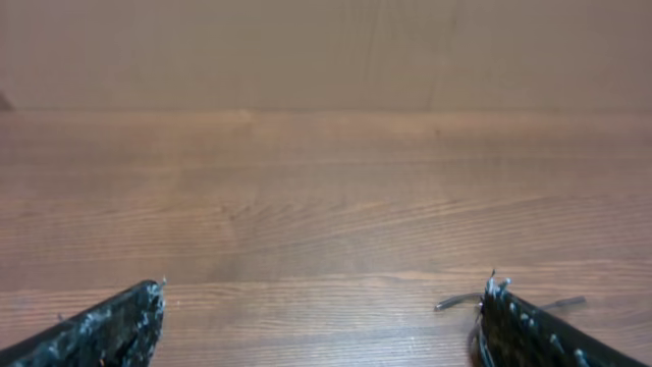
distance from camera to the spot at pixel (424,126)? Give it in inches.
around 26.1 inches
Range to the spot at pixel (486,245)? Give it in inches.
around 18.5 inches
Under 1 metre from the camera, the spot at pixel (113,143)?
yes
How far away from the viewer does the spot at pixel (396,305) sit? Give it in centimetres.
around 40.1 centimetres
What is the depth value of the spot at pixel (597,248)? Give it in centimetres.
around 47.9 centimetres
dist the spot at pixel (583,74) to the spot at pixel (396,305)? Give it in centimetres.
around 65.2 centimetres
